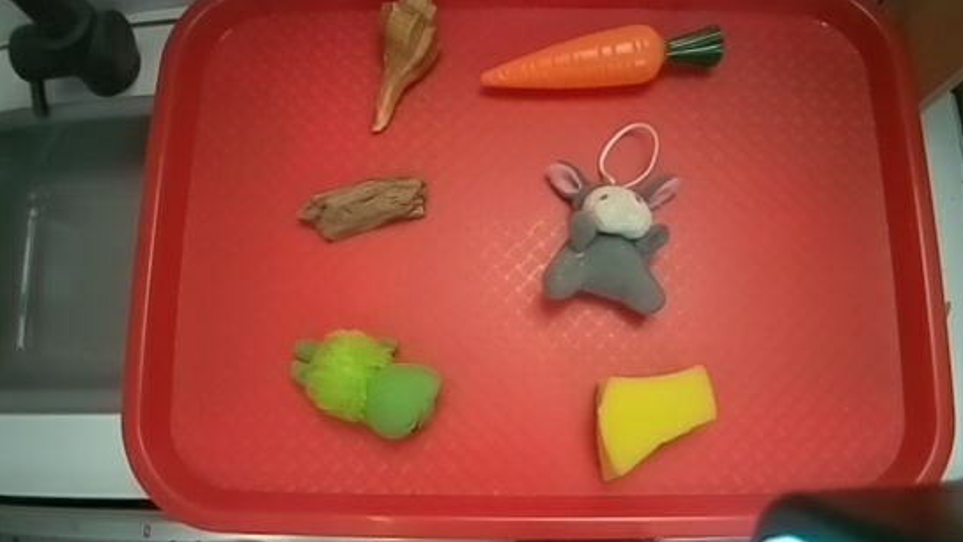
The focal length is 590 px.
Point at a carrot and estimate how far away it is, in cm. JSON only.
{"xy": [592, 59], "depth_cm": 29.5}
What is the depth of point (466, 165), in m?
0.305
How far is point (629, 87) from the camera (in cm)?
31.2
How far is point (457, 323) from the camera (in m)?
0.295
